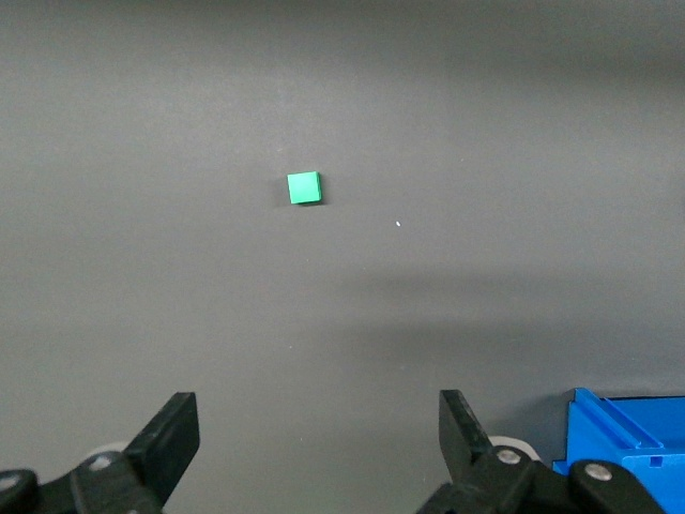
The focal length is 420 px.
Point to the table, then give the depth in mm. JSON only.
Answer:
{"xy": [320, 431], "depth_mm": 606}

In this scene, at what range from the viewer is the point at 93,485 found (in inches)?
3.86

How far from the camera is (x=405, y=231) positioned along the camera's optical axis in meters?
0.55

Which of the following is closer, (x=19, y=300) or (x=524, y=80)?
(x=524, y=80)

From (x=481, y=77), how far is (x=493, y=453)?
510mm

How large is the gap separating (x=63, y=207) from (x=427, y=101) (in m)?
0.50

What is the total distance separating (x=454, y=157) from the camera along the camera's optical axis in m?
0.53

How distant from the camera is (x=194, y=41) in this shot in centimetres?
51.1

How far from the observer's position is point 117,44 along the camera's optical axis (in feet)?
1.68

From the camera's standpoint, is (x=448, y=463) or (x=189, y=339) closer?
(x=448, y=463)

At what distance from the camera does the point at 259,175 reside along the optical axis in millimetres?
540

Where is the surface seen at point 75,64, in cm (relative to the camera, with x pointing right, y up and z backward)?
(-34.1, 24.8, -51.8)

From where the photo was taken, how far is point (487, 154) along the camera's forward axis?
20.88 inches

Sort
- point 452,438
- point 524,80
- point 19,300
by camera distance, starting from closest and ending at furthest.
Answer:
1. point 452,438
2. point 524,80
3. point 19,300

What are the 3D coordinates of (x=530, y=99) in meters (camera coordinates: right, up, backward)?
(0.232, 0.204, -0.517)

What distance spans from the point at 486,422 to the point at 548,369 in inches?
4.58

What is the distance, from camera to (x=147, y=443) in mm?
117

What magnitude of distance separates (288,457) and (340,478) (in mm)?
85
